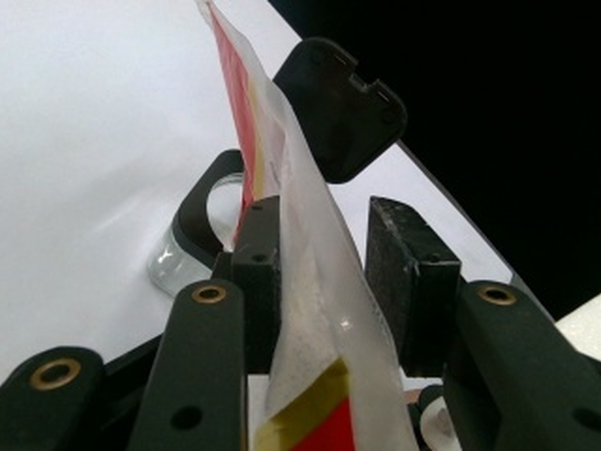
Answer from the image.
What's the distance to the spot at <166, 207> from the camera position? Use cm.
29.7
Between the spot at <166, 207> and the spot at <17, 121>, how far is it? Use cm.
11.3
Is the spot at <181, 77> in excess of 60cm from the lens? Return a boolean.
False
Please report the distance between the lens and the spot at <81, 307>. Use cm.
24.0
